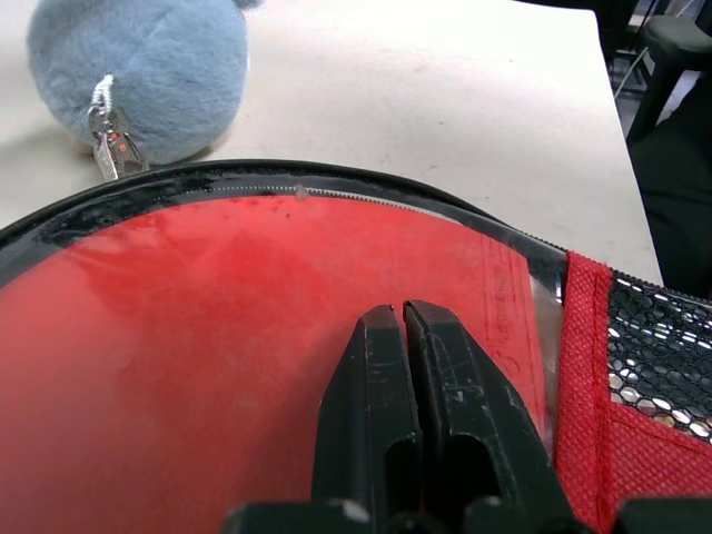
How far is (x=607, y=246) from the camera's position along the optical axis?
187 millimetres

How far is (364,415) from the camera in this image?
6.3 cm

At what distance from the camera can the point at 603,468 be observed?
3.54 inches

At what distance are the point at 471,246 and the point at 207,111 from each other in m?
0.115

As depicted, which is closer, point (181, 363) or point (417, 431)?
point (417, 431)

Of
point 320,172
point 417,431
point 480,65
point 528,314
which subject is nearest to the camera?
point 417,431

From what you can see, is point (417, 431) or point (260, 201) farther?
point (260, 201)

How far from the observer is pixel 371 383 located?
0.068m

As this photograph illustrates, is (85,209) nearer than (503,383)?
No

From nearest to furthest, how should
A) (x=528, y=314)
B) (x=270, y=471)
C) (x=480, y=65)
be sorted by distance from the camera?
1. (x=270, y=471)
2. (x=528, y=314)
3. (x=480, y=65)

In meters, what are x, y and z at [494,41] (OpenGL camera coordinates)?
(0.105, 0.175, -0.335)

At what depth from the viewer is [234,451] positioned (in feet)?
0.301

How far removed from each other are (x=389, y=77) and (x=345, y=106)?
0.160 ft

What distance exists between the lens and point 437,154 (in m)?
0.231

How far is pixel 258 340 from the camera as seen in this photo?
105 millimetres

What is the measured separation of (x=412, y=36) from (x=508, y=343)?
0.295m

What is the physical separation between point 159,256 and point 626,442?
0.127 meters

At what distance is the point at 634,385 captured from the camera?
0.105 m

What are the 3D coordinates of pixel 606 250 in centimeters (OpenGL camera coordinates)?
(10.6, 0.8, -18.6)

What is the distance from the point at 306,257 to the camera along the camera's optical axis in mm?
125

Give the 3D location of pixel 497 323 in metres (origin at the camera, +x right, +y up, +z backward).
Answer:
(0.037, -0.014, -0.116)

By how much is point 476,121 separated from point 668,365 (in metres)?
0.182
